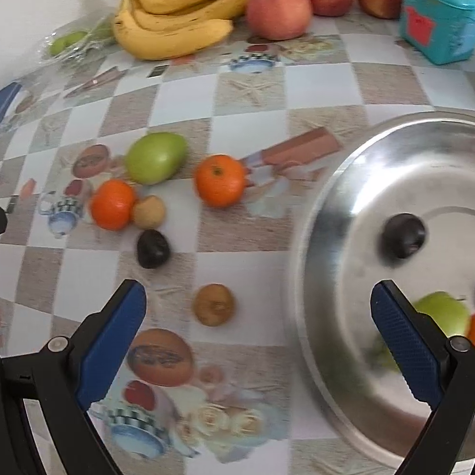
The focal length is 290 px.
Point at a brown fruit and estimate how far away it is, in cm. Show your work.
Location: (213, 304)
Endpoints: (191, 305), (236, 305)
Span in pixels = 236 - 191 = 45 px
True span: about 2.6 cm
Depth = focal length * true span / span in pixels = 290 * 2.6 / 45 = 16.8 cm
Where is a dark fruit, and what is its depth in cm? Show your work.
Location: (152, 248)
Endpoints: (153, 229), (153, 269)
Span in pixels = 269 - 229 = 40 px
True span: about 2.7 cm
Depth = focal length * true span / span in pixels = 290 * 2.7 / 40 = 19.6 cm
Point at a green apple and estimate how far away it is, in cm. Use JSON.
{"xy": [447, 310], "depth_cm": 12.0}
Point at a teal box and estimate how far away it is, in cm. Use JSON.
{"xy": [442, 16], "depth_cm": 19.3}
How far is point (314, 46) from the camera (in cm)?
28.0
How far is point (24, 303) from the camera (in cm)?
20.3
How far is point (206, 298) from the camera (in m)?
0.161
